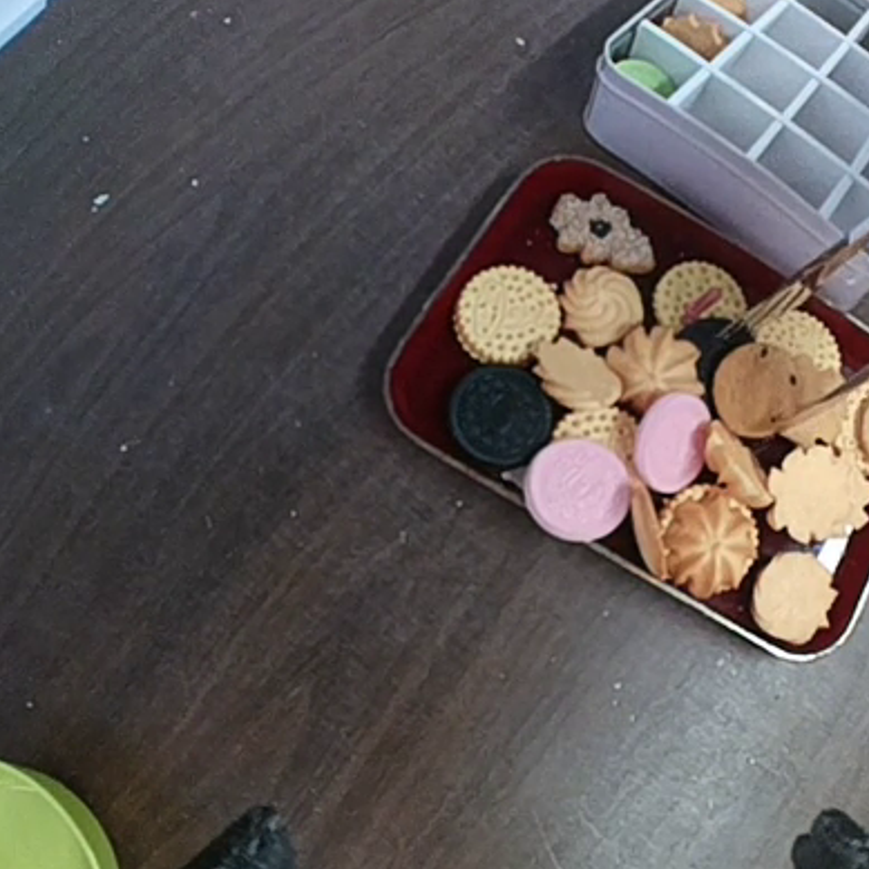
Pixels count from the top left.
Hey, if the robot just pushed the gripper straight forward, would it end up within 0.01 m of the tan cookie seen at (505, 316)? Yes or no?
no
Along the horizontal axis, is the dark red tray seen at (425, 367) to the left of the gripper? Yes or no?
yes
i'm wondering: would 0.1 m forward leave the fingertips short of the tan cookie? Yes or no?
yes
